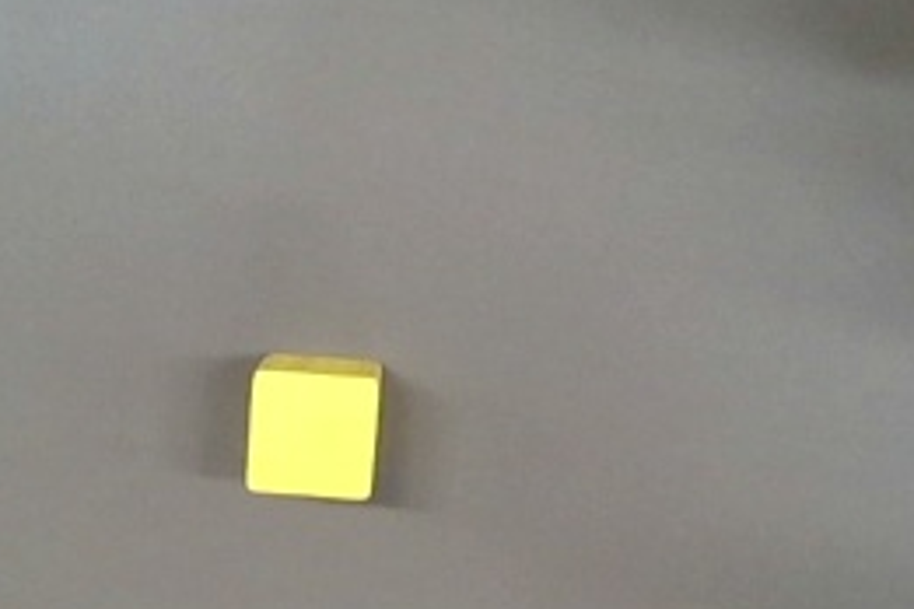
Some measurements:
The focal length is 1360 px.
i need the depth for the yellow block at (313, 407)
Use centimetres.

53.0 centimetres

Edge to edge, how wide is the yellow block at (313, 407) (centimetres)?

4.9 centimetres

